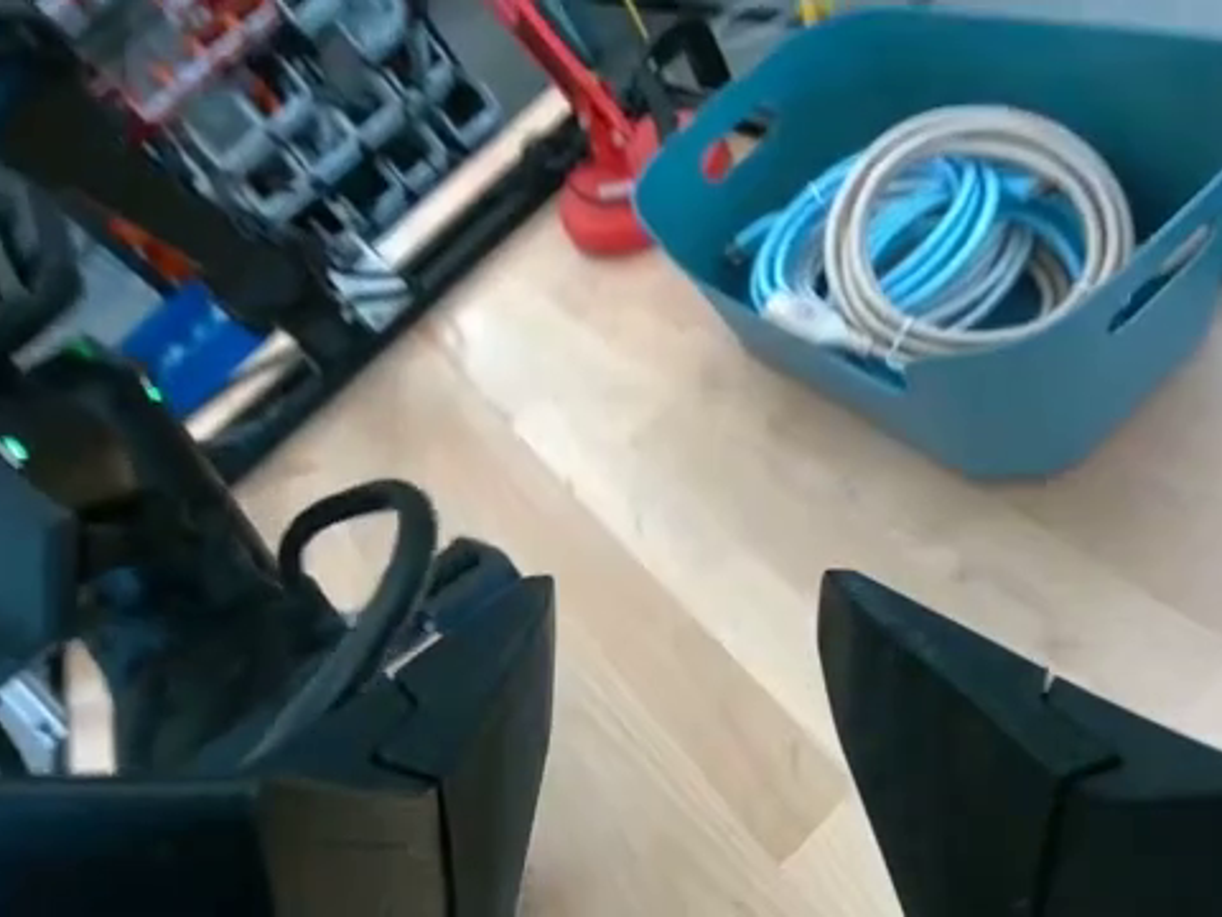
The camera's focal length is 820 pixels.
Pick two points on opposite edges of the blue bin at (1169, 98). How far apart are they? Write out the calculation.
Actual size ≈ 28.7 cm
Edges: (691, 123), (1218, 296)
Size in the image = √((1218 - 691)² + (296 - 123)²) = 555 px
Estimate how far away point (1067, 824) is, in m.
0.057
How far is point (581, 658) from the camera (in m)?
0.452
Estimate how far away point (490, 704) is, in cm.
6.9
